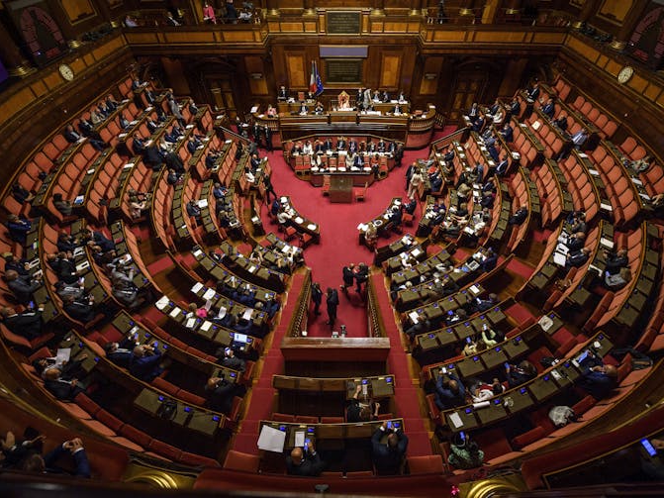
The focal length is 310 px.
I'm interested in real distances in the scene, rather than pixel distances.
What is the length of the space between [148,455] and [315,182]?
10.7 m

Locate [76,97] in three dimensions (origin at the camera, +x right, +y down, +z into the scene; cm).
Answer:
(-804, -479, 1017)

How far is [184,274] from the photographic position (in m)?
7.78

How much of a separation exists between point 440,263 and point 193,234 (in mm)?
6997

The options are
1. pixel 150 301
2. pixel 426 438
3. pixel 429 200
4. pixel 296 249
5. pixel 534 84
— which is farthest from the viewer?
pixel 534 84

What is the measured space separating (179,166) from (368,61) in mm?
9902

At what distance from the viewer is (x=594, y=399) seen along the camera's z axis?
494cm

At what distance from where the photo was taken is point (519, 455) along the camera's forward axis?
4.39 meters

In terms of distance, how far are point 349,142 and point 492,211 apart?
7.17m

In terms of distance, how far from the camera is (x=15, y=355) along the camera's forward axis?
5.19m

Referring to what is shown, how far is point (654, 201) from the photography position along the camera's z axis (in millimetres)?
6912

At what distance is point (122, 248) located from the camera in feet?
25.4

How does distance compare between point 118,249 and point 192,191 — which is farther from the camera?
point 192,191

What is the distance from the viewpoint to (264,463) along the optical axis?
4983mm

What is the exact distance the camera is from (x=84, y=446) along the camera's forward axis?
12.2ft

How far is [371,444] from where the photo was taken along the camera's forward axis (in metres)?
4.96

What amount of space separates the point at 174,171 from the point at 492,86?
1457 centimetres

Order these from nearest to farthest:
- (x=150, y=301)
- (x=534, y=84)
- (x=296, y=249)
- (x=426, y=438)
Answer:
(x=426, y=438) → (x=150, y=301) → (x=296, y=249) → (x=534, y=84)

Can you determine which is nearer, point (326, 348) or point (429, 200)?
point (326, 348)

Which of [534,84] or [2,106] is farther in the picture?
[534,84]

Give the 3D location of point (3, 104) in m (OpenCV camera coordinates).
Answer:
(-8.00, -3.53, 7.91)

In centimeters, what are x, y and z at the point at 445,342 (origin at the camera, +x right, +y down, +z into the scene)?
(234, 190, 637)

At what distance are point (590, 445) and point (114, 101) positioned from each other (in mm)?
15601
